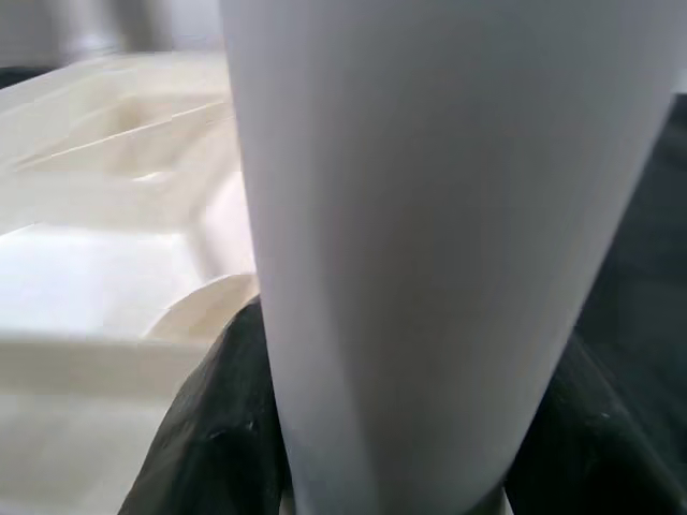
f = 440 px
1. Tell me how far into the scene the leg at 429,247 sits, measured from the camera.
Maybe 5.3 centimeters.
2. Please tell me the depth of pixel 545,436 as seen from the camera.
Pixel 545,436 sits about 5.8 centimeters away.
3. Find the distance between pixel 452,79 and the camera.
Estimated at 4.5 centimeters.
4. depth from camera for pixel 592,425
It's about 5.5 centimeters away.
